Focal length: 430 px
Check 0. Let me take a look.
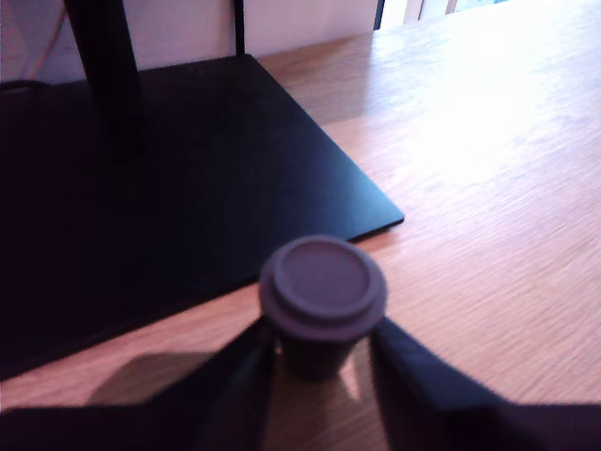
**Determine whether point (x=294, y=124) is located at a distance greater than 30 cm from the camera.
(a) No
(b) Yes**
a

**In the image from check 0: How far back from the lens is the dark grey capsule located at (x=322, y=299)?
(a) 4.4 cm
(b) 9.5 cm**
b

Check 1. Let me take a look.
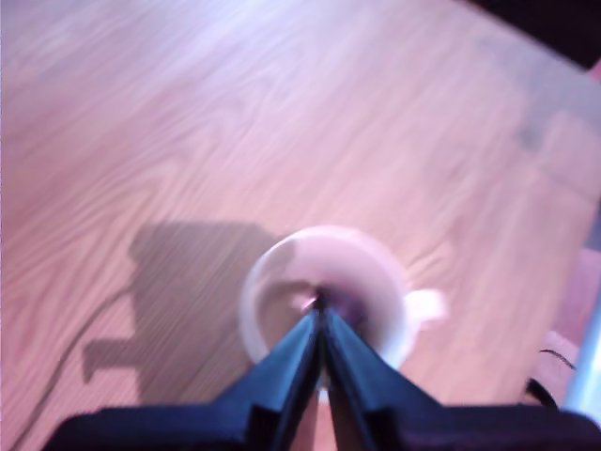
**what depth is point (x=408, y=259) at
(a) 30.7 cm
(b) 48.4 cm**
a

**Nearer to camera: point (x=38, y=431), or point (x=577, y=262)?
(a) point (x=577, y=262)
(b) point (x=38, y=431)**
b

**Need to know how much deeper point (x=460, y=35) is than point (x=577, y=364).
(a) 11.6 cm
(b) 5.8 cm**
a

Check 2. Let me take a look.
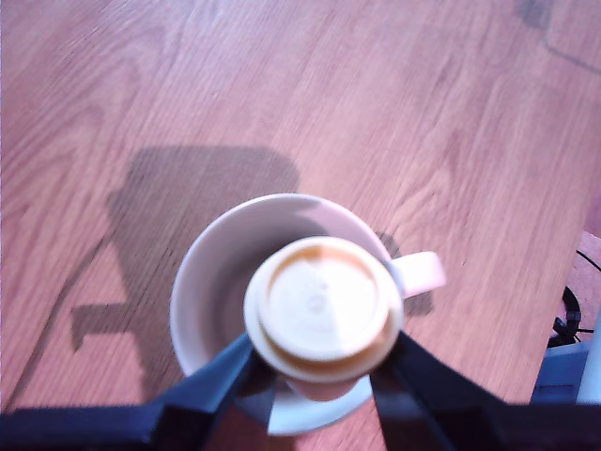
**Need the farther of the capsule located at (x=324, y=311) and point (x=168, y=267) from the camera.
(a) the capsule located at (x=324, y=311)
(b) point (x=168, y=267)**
b

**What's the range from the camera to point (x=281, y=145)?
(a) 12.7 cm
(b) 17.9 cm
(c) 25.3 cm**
c

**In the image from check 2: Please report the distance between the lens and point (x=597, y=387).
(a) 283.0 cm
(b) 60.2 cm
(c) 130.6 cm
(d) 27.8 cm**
d

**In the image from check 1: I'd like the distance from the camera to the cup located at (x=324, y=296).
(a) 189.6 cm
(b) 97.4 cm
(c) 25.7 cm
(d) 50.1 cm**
c

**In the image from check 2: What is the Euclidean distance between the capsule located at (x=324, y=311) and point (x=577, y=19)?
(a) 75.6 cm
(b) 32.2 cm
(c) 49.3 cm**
b

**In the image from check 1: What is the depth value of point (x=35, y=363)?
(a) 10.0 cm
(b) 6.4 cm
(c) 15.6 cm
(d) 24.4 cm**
d

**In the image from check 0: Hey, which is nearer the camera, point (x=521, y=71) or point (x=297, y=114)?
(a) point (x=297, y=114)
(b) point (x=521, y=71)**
a

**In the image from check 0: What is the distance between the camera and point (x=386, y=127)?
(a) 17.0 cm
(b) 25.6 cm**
b

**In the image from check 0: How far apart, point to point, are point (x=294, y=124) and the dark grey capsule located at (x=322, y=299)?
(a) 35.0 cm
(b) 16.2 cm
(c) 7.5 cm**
b

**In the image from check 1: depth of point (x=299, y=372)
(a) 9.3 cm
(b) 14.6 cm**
a

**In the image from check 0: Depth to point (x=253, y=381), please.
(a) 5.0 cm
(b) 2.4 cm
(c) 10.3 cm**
c

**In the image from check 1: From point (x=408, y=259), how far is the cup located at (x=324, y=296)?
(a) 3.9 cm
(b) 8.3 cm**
b

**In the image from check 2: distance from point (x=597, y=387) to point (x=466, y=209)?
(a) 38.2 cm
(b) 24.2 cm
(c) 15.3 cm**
c

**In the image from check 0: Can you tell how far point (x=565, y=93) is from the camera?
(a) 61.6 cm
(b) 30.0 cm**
b

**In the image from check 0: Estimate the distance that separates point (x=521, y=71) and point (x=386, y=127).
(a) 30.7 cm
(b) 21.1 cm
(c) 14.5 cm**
c

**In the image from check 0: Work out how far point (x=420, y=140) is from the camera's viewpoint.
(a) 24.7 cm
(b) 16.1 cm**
a

